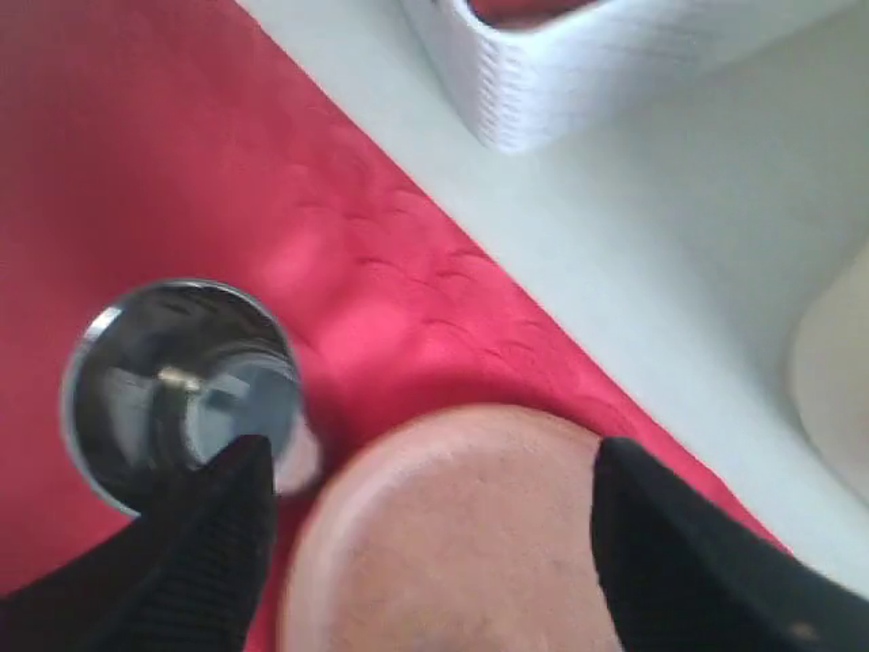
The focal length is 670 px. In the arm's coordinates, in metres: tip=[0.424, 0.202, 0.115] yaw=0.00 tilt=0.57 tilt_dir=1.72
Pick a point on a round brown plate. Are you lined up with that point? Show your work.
Round brown plate: pixel (448, 544)
Going straight down, the gripper lands at: (460, 464)
Gap right in the image ~ -0.004 m
Gap up in the image ~ -0.027 m
Image right, in the arm's axes = (cos(yaw), sin(yaw)) = (cos(0.00), sin(0.00)) = (1.000, 0.000)
Image up, in the arm's axes = (-sin(yaw), cos(yaw)) = (0.000, 1.000)
Move = gap right * image right + gap up * image up = -0.004 * (1.000, 0.000) + (-0.027) * (0.000, 1.000) = (-0.004, -0.027) m
New position = tip + move = (0.424, 0.202) + (-0.004, -0.027) = (0.420, 0.175) m
Distance to move = sqrt((-0.004)**2 + (-0.027)**2) = 0.027 m
Lined up (within 0.02 m)? 0.027 >= 0.02, so no
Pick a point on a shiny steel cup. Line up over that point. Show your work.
Shiny steel cup: pixel (182, 370)
Going straight down, the gripper lands at: (460, 464)
Gap right in the image ~ -0.095 m
Gap up in the image ~ 0.031 m
Image right, in the arm's axes = (cos(yaw), sin(yaw)) = (cos(0.00), sin(0.00)) = (1.000, 0.000)
Image up, in the arm's axes = (-sin(yaw), cos(yaw)) = (0.000, 1.000)
Move = gap right * image right + gap up * image up = -0.095 * (1.000, 0.000) + 0.031 * (0.000, 1.000) = (-0.095, 0.031) m
New position = tip + move = (0.424, 0.202) + (-0.095, 0.031) = (0.329, 0.233) m
Distance to move = sqrt((-0.095)**2 + 0.031**2) = 0.100 m
Lined up already (within 0.02 m)? 0.100 >= 0.02, so no
